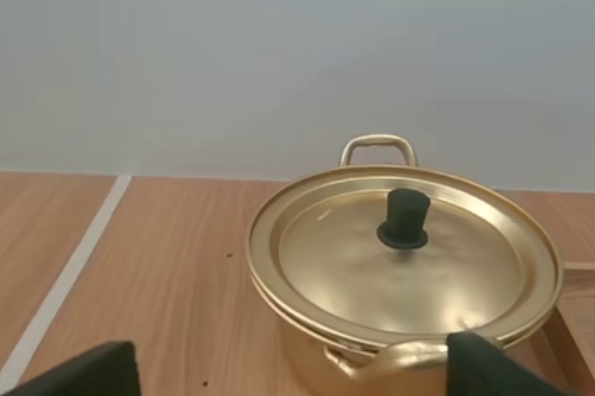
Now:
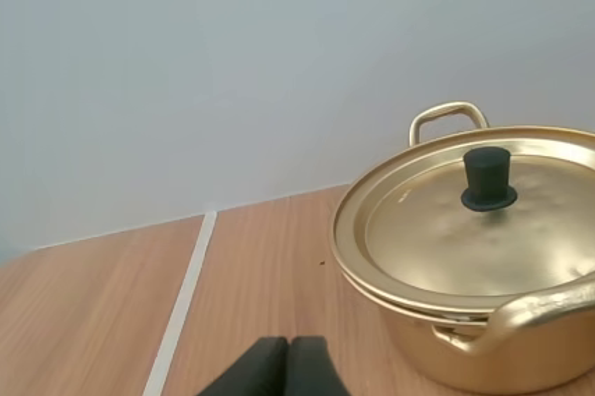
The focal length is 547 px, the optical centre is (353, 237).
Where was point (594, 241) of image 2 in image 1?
[484, 298]
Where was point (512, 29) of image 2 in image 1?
[457, 78]
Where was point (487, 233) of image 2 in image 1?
[392, 269]
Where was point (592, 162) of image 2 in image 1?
[499, 224]
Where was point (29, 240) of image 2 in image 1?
out of view
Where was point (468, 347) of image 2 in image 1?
[353, 373]
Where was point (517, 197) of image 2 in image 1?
[427, 241]
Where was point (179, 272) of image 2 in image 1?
[78, 230]
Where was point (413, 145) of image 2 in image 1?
[343, 166]
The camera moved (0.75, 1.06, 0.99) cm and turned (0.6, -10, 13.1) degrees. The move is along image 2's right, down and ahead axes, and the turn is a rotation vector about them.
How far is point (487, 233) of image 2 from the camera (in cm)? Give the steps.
Same point in image 1: (392, 269)
Lens distortion: small
With the camera's turn undone = (392, 269) rotated by (-0.6, 10, -13.1) degrees = (497, 255)
Disparity in y = 255 − 233 = 22 px
Pixels from centre = 255 − 237 = 18 px
Depth = (focal length × move down − pixels from centre × move ahead) / disparity = (547 × 1.06 − 18 × 0.99) / 22 = (579.82 − 17.82) / 22 = 562 / 22 = 25.5 cm
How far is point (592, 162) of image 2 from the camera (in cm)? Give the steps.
Same point in image 1: (499, 224)
Lens distortion: small
With the camera's turn undone = (499, 224) rotated by (-0.6, 10, -13.1) degrees = (600, 183)
Disparity in y = 183 − 162 = 21 px
Pixels from centre = 183 − 237 = -54 px
Depth = (focal length × move down − pixels from centre × move ahead) / disparity = (547 × 1.06 − (-54) × 0.99) / 21 = (579.82 − (-53.46)) / 21 = 633.28 / 21 = 30.2 cm
